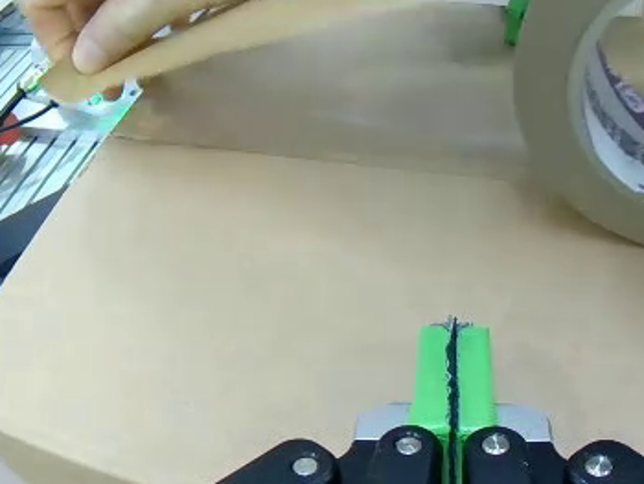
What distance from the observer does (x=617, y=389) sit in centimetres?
14.7

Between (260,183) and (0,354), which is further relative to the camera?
(260,183)

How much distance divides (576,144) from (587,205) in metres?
0.021

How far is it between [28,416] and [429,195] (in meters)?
0.141

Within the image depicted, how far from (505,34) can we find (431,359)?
0.636 ft

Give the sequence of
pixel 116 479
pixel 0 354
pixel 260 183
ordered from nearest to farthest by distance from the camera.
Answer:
pixel 116 479 → pixel 0 354 → pixel 260 183

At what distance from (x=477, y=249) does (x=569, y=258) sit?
2.8 centimetres

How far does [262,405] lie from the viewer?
165 mm

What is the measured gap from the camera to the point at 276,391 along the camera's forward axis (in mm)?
167

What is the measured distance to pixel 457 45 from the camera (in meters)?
0.270

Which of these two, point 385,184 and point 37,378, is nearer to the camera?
point 37,378

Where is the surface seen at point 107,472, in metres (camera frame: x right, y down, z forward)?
(-0.058, 0.061, 0.164)

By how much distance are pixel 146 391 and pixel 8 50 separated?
0.874 m

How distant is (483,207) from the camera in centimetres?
20.4

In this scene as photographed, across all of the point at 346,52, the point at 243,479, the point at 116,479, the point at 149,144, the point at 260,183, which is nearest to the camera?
the point at 243,479

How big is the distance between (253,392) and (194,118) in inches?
5.09

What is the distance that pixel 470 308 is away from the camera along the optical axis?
0.172 meters

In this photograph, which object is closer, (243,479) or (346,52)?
(243,479)

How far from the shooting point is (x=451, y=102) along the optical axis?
244 millimetres

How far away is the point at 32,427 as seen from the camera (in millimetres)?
174

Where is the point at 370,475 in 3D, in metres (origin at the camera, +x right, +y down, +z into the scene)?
(0.007, 0.036, 0.097)

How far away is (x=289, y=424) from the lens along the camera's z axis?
0.523ft

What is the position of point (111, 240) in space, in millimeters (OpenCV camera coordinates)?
(-71, 0, 216)
